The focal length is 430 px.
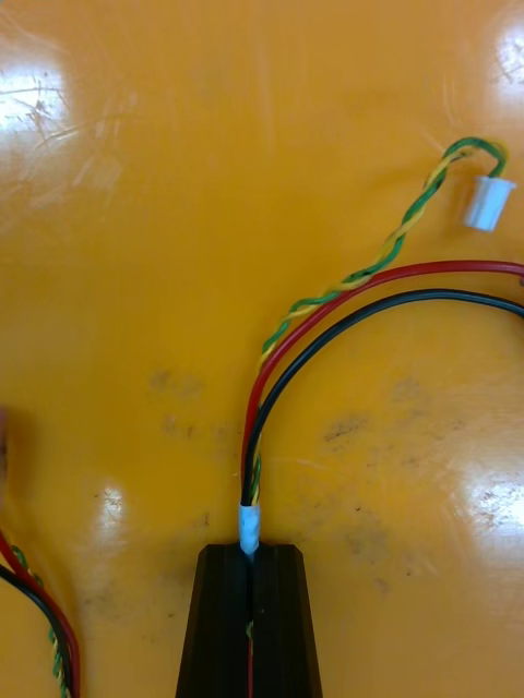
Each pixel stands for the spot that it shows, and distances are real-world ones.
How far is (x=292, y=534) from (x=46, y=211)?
3.24 inches

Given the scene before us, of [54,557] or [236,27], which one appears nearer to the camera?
[236,27]

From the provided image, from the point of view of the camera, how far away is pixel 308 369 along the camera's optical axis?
8.3 centimetres

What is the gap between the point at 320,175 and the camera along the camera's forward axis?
0.072m

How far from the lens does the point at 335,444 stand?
8.8 centimetres

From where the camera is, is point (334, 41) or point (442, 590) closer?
point (334, 41)

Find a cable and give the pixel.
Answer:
(330,307)

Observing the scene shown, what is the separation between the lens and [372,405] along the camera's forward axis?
8.5cm

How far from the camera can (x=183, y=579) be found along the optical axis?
0.100 metres

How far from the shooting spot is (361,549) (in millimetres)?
96

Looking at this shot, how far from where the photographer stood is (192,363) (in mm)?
83

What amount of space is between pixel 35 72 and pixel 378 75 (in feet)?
0.180

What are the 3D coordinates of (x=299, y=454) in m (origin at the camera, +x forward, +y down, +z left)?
(0.089, 0.022, -0.010)

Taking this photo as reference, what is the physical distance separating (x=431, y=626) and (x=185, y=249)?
105mm

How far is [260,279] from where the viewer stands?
7.8cm

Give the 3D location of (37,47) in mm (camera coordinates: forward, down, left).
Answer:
(67, -48, 34)

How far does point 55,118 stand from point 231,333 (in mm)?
47
